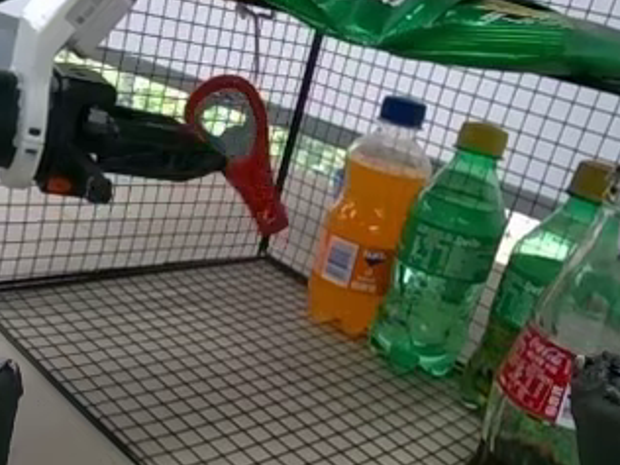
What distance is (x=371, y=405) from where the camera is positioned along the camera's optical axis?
1.487 feet

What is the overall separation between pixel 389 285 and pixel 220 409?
0.147 meters

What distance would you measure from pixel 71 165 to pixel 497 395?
23.2 centimetres

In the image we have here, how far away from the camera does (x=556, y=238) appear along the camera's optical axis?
432 mm

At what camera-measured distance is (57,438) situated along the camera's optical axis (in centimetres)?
34.3

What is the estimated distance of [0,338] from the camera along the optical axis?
1.364ft

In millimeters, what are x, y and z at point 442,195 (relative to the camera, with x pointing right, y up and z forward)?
(77, 21, 471)

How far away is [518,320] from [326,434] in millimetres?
122

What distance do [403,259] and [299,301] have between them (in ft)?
0.388

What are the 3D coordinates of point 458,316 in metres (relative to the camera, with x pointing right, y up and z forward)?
(0.089, -0.052, 0.479)

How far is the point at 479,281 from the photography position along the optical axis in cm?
47.7

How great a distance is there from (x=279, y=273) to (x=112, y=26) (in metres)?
0.275

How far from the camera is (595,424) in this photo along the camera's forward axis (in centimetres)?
9.5

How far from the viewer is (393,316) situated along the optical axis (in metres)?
0.493

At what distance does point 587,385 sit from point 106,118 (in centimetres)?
32.7

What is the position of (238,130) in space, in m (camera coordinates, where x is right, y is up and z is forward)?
(-0.041, 0.057, 0.445)

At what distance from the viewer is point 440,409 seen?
0.471 meters

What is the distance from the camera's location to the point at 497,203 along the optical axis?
477 millimetres
